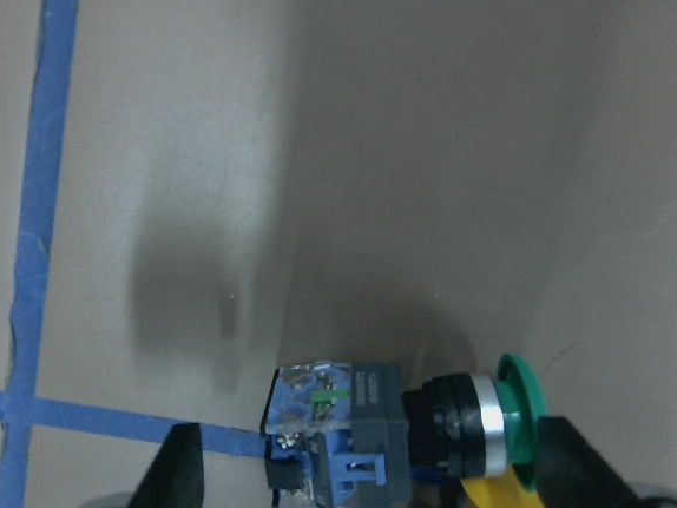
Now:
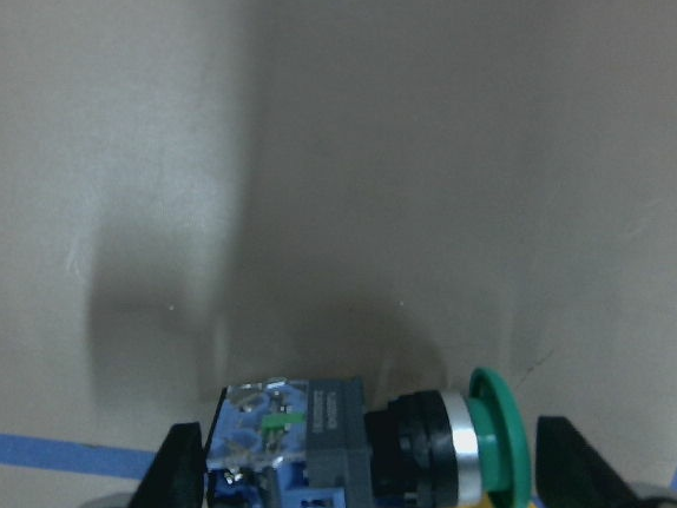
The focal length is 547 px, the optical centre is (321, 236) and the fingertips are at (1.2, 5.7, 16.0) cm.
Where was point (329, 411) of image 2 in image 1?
[371, 389]
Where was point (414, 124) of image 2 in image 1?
[448, 134]
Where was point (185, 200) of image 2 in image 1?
[245, 202]
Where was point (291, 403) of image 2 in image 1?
[336, 382]
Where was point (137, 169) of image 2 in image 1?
[205, 175]
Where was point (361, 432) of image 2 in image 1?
[399, 407]
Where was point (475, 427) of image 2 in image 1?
[502, 405]
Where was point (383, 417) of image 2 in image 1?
[419, 396]
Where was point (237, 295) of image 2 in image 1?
[288, 286]
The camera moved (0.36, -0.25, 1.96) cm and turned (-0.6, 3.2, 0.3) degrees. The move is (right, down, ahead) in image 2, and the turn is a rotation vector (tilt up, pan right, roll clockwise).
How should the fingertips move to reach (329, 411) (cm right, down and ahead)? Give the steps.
Match in image 1: (371, 389)
Lens distortion: small
With the camera's turn undone = (371, 389) rotated by (0.6, -3.2, -0.3) degrees = (341, 382)
Parallax in y = 382 - 411 = -29 px
Pixels from centre = 382 - 236 = 146 px
Depth = (focal length * move down - pixels from centre * move ahead) / parallax = (547 * (-0.25) - 146 * 1.96) / (-29) = (-136.75 - 286.16) / (-29) = -422.91 / (-29) = 14.6 cm
Right of the camera = (x - centre x) * depth / focal length = (329 - 321) * 14.6 / 547 = 0.2 cm
Down from the camera = (y - centre y) * depth / focal length = (411 - 236) * 14.6 / 547 = 4.7 cm
From the fingertips = (right, down, depth) - fingertips = (0.2, 4.7, 14.6) - (1.2, 5.7, 16.0) = (-1.0, -1.0, -1.4) cm
Would the fingertips close on that exact spot? maybe
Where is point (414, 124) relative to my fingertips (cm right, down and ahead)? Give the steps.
Match in image 1: (448, 134)
Lens distortion: small
With the camera's turn undone = (448, 134) rotated by (0.6, -3.2, -0.3) degrees = (416, 129)
Parallax in y = 129 - 124 = 5 px, too small to triangulate
Depth by eye ≈ 14.8 cm
Right of the camera = (x - centre x) * depth / focal length = (414 - 321) * 14.8 / 547 = 2.5 cm
Down from the camera = (y - centre y) * depth / focal length = (124 - 236) * 14.8 / 547 = -3.0 cm
From the fingertips = (right, down, depth) - fingertips = (2.5, -3.0, 14.8) - (1.2, 5.7, 16.0) = (1.3, -8.7, -1.2) cm
Would the fingertips close on that exact spot? no
